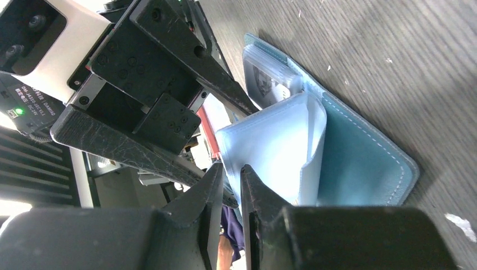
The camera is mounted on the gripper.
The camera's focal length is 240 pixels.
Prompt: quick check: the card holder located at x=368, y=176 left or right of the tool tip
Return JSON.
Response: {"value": "right"}

